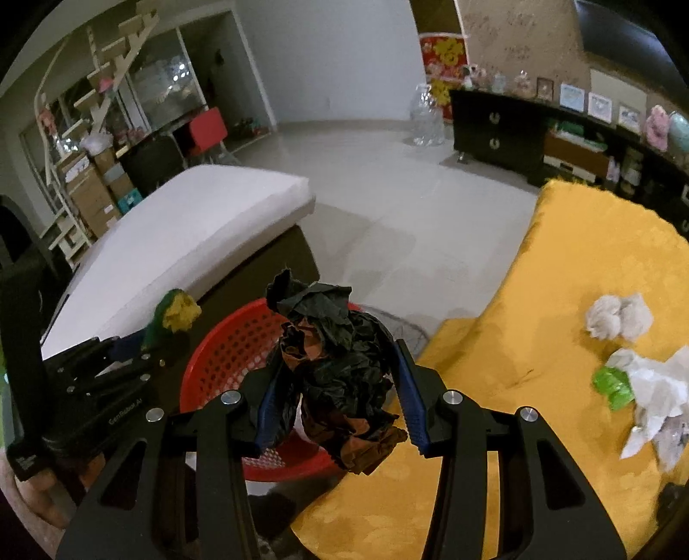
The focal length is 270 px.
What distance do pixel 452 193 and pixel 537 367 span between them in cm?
108.0

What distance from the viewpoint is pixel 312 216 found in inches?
48.24

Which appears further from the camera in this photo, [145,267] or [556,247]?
[145,267]

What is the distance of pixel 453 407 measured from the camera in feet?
0.225

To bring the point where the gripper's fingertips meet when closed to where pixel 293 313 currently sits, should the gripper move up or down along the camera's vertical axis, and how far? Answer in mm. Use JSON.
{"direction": "up", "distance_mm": 25}

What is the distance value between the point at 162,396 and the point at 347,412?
1.950 feet

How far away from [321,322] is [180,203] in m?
0.667

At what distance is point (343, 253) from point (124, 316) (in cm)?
75.7

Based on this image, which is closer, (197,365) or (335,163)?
(197,365)

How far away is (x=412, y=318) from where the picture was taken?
0.713 m

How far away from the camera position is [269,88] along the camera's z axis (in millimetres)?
2666

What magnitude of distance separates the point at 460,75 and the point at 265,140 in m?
2.488

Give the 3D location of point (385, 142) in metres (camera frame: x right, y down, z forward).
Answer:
(0.315, -1.036, 1.737)

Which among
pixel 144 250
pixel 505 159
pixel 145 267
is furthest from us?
pixel 505 159

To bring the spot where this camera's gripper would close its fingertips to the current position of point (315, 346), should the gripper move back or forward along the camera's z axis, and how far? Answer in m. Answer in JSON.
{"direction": "back", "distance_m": 0.035}

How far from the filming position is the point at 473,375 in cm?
19.4

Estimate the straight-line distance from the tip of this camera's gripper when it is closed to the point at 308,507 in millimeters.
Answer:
149

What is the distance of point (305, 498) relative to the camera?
415 mm

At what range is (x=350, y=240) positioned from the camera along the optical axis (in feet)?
3.352

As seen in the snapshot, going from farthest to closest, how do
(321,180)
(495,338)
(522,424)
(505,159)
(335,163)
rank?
(335,163) > (321,180) > (505,159) > (495,338) > (522,424)

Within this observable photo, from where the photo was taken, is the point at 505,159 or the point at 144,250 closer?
the point at 144,250

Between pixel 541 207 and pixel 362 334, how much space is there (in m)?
0.396

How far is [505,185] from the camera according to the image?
105.2cm

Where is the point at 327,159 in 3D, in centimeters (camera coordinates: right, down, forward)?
(-10.8, -88.6, 174.6)

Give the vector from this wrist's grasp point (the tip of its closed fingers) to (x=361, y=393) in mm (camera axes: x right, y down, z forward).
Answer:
(6, 5, -34)

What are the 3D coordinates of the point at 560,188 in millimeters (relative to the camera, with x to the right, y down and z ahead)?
(394, -173, 338)

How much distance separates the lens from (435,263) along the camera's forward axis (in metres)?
0.828
